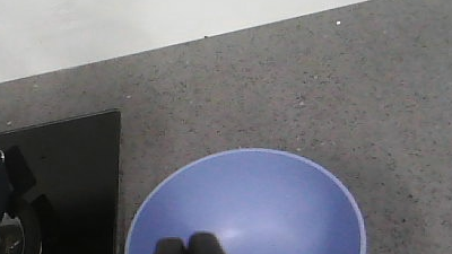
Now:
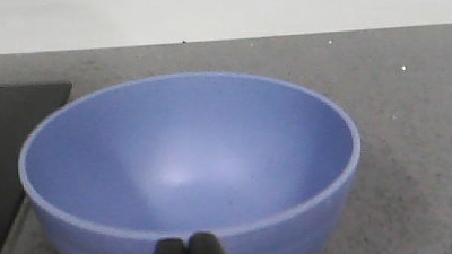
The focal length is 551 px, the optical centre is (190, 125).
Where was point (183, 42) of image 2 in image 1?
[205, 37]
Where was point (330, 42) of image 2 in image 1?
[339, 24]
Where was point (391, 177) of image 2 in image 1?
[396, 198]
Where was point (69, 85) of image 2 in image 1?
[118, 112]
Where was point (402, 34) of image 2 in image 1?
[405, 5]
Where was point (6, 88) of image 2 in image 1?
[66, 123]
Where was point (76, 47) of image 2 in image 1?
[111, 56]
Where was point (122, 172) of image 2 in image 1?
[189, 232]
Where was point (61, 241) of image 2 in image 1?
out of view
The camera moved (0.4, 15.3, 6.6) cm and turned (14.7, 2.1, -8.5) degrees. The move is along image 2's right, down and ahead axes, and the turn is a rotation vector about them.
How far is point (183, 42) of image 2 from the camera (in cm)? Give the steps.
Same point in image 1: (205, 37)
Lens distortion: small
With the camera's turn undone = (205, 37) rotated by (-14.7, -2.1, 8.5) degrees = (187, 180)
Disparity in y = 180 − 42 = 138 px
Pixels from centre = 180 − 125 = 55 px
Depth = (focal length × move down − pixels from centre × move ahead) / disparity = (551 × 15.3 − 55 × 6.6) / 138 = (8430.3 − 363) / 138 = 8067.3 / 138 = 58.5 cm
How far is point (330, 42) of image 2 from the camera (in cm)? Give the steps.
Same point in image 1: (339, 24)
Lens distortion: small
With the camera's turn undone = (339, 24) rotated by (-14.7, -2.1, 8.5) degrees = (319, 188)
Disparity in y = 188 − 42 = 146 px
Pixels from centre = 188 − 125 = 63 px
Depth = (focal length × move down − pixels from centre × move ahead) / disparity = (551 × 15.3 − 63 × 6.6) / 146 = (8430.3 − 415.8) / 146 = 8014.5 / 146 = 54.9 cm
